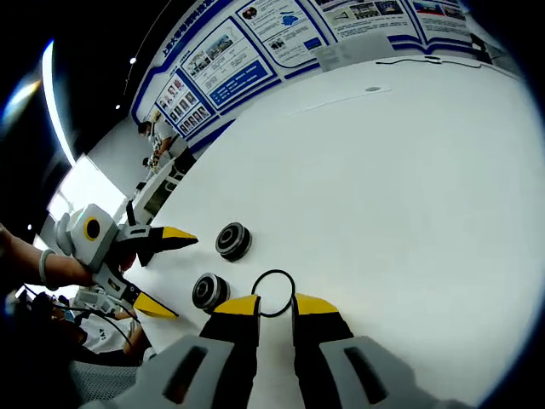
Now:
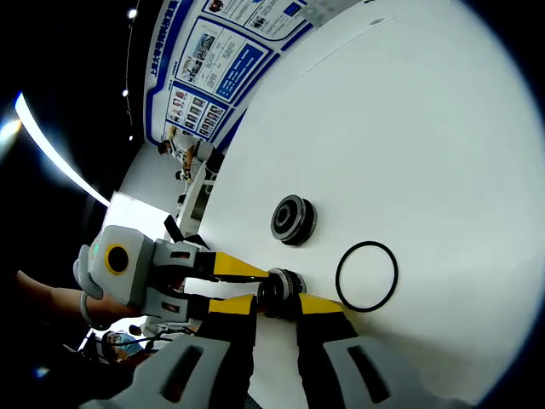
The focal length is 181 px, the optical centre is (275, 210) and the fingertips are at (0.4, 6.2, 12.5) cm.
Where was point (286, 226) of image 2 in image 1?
[227, 244]
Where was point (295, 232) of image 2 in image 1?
[232, 250]
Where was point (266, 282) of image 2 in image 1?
[200, 283]
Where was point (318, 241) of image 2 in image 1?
[247, 261]
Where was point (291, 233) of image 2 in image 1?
[229, 250]
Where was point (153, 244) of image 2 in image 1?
[117, 228]
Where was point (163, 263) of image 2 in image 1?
[124, 238]
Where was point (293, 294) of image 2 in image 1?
[219, 298]
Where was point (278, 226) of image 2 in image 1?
[221, 242]
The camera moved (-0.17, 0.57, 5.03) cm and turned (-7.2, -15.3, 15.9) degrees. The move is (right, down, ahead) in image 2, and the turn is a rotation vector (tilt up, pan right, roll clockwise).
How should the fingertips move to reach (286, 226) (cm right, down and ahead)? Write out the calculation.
In image 1: (227, 244)
Lens distortion: small
Corrected for the turn = (227, 244) rotated by (7.2, 15.3, -15.9) degrees = (284, 225)
Parallax in x = 284 − 286 = -2 px, too small to triangulate
Depth ≈ 14.8 cm
Right of the camera = (x − centre x) × depth ÷ focal length = (286 − 275) × 14.8 ÷ 181 = 0.9 cm
Down from the camera = (y − centre y) × depth ÷ focal length = (226 − 210) × 14.8 ÷ 181 = 1.3 cm
Offset = (right, down, depth) − fingertips = (0.9, 1.3, 14.8) − (0.4, 6.2, 12.5) = (0.5, -4.9, 2.3) cm
If I closed now, would that point be between the fingertips? no
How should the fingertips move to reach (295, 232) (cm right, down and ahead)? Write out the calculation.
In image 1: (232, 250)
Lens distortion: small
Corrected for the turn = (232, 250) rotated by (7.2, 15.3, -15.9) degrees = (290, 230)
Parallax in x = 290 − 295 = -5 px, too small to triangulate
Depth ≈ 14.2 cm
Right of the camera = (x − centre x) × depth ÷ focal length = (295 − 275) × 14.2 ÷ 181 = 1.6 cm
Down from the camera = (y − centre y) × depth ÷ focal length = (232 − 210) × 14.2 ÷ 181 = 1.7 cm
Offset = (right, down, depth) − fingertips = (1.6, 1.7, 14.2) − (0.4, 6.2, 12.5) = (1.2, -4.5, 1.7) cm
If I closed now, would that point be between the fingertips? no
